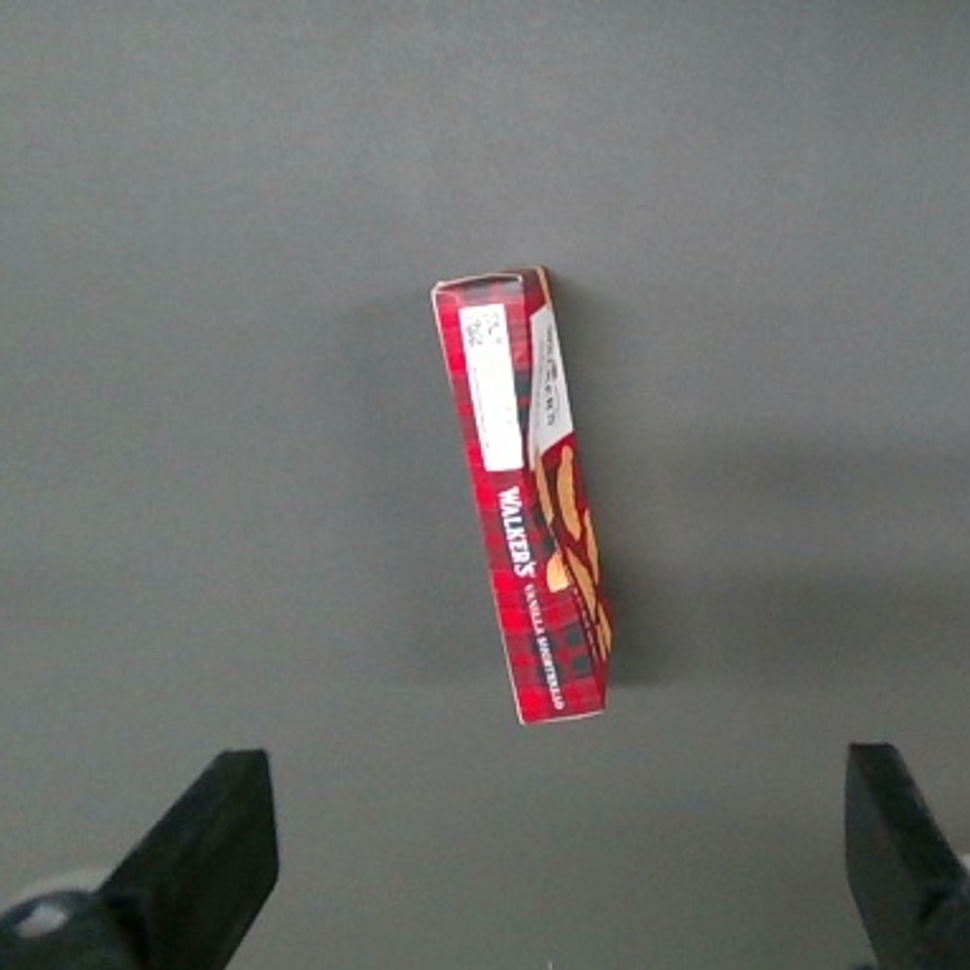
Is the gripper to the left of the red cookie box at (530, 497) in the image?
no
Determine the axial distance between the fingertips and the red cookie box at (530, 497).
11.0 inches
